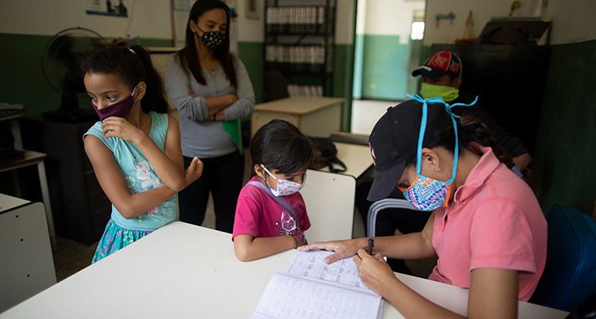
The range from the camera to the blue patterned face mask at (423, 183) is 100 centimetres.
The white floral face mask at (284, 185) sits 129 centimetres from the camera.
